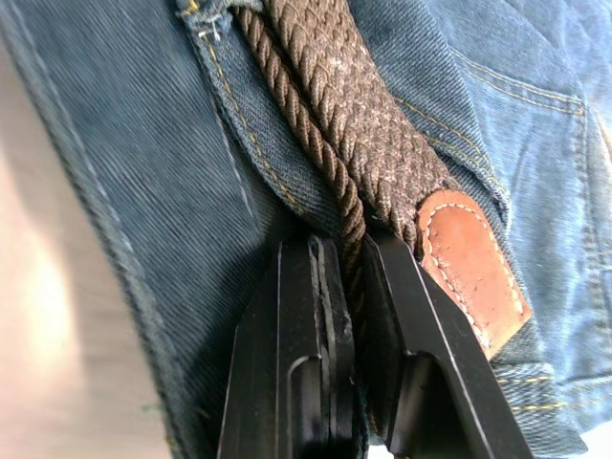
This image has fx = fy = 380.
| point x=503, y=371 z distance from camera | 102mm |
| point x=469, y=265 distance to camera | 95mm |
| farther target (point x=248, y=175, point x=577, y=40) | Point x=577, y=40 |
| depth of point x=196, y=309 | 77mm |
